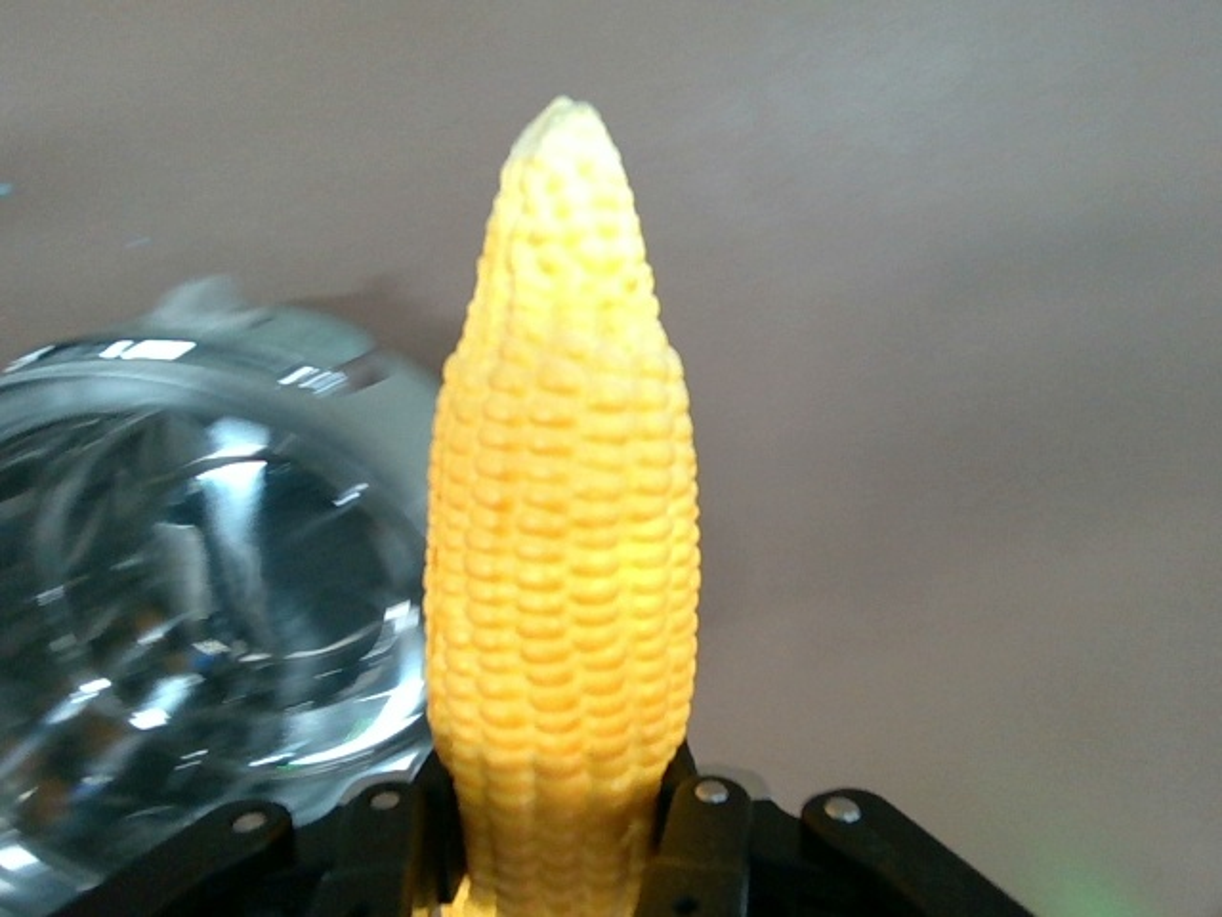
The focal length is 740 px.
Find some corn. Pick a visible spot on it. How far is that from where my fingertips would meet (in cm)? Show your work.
Where the fingertips would meet: at (567, 730), depth ≈ 16.4 cm
Corn: at (562, 572), depth ≈ 11.0 cm
Ahead = object depth − fingertip depth = 11.0 − 16.4 = -5.4 cm
Right of the fingertips ≈ 0.3 cm
Down from the fingertips ≈ -4.3 cm
Distance = √(ahead² + right² + down²) = √((-5.4)² + 0.3² + (-4.3)²) = 6.9 cm
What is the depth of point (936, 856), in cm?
9.9
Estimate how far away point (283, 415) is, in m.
0.24
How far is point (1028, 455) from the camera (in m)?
0.38
